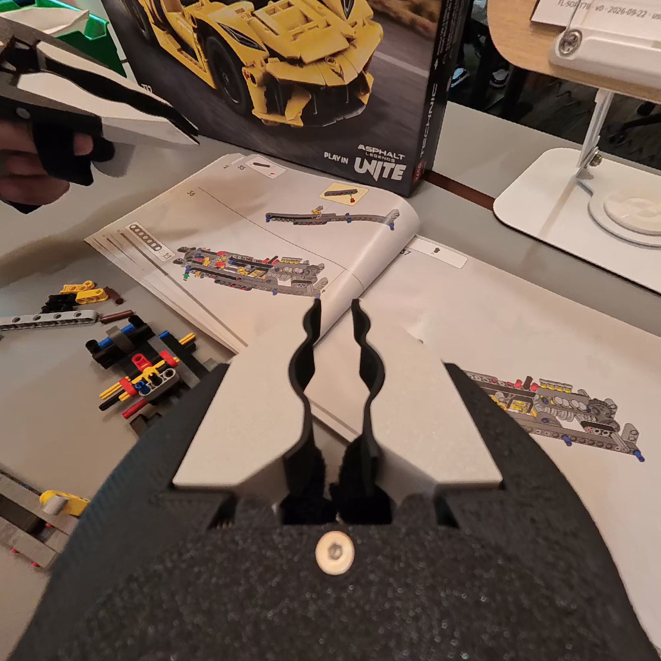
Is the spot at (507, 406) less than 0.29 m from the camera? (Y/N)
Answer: Y
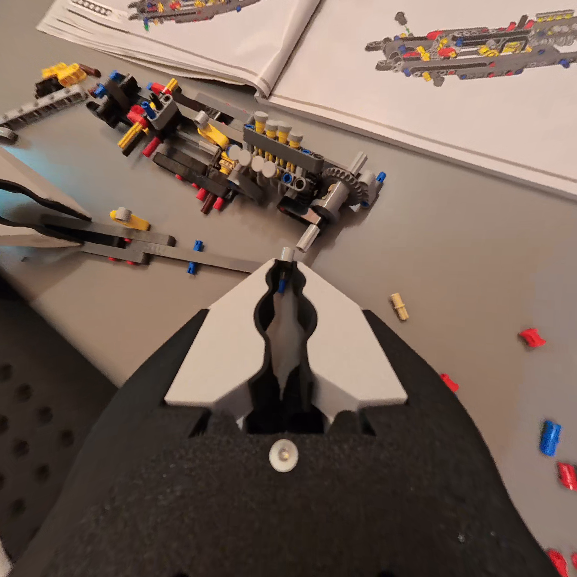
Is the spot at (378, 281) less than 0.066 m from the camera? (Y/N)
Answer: N
